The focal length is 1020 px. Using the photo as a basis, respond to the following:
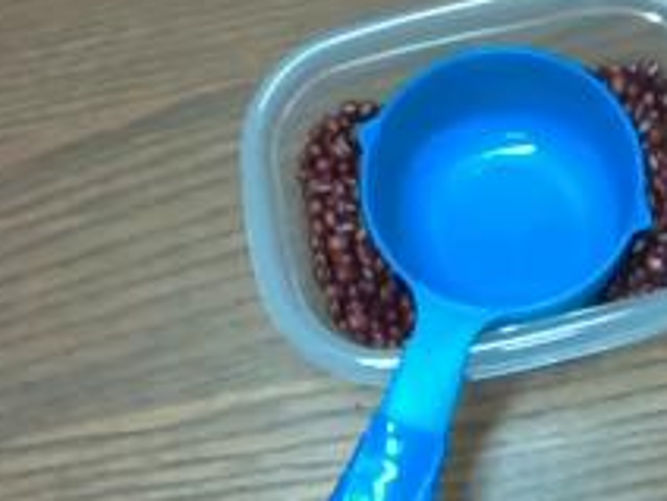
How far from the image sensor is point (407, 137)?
1.113ft

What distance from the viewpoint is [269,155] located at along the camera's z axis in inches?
13.08

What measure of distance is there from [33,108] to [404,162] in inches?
6.65

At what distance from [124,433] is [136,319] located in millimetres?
42

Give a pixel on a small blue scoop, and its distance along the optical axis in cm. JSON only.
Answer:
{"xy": [504, 184], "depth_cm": 35.9}

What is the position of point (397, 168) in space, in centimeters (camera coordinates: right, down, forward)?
(2.2, -2.7, 33.9)

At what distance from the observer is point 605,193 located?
0.332m

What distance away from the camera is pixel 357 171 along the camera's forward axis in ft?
1.144

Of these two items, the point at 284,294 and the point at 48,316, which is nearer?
the point at 284,294

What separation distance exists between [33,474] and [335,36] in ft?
0.635

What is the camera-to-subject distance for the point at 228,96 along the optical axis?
419 mm

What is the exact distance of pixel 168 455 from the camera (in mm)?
384

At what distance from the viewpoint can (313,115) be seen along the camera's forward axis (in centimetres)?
34.7

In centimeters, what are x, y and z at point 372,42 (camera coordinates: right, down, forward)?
(1.4, -6.6, 33.3)

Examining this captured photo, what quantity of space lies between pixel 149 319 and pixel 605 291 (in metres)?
0.175

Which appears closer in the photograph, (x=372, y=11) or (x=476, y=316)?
(x=476, y=316)

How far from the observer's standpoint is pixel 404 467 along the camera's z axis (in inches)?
11.24

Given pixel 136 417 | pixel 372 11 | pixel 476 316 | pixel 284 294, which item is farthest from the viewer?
pixel 372 11
